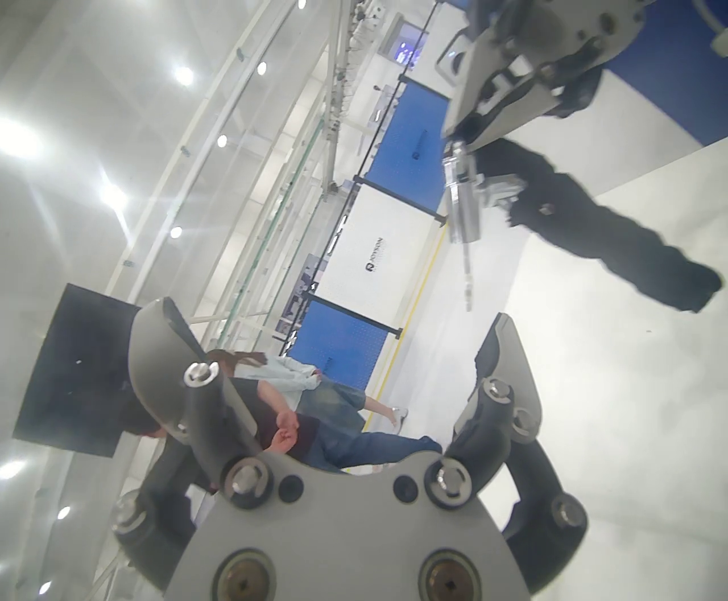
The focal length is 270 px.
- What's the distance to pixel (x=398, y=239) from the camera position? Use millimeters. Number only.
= 3168
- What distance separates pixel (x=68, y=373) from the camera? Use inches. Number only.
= 106.3
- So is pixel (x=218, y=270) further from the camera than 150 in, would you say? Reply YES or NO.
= YES
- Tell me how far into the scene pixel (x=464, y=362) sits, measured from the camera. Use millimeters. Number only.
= 1758
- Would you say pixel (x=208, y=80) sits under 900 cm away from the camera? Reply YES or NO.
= YES
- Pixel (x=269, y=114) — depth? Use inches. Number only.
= 207.9
